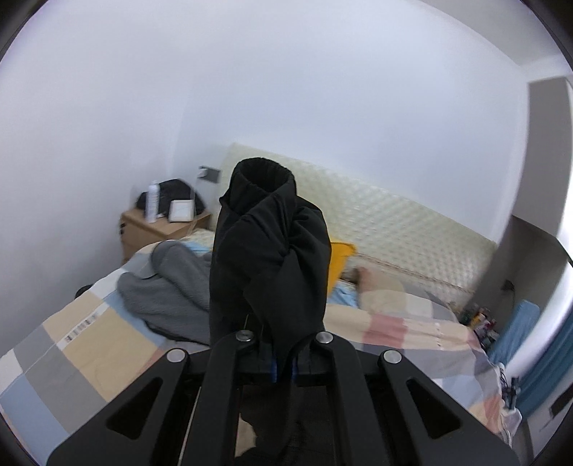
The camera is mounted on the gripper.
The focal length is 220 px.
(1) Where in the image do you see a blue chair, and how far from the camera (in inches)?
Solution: I'd need a view that shows the blue chair, and this one doesn't.
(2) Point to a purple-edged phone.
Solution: This photo doesn't show any purple-edged phone.
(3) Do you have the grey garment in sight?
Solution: yes
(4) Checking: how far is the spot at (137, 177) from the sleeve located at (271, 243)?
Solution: 53.0 inches
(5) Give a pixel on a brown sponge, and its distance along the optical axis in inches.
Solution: I can't spot any brown sponge.
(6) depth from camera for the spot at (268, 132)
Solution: 43.9 inches
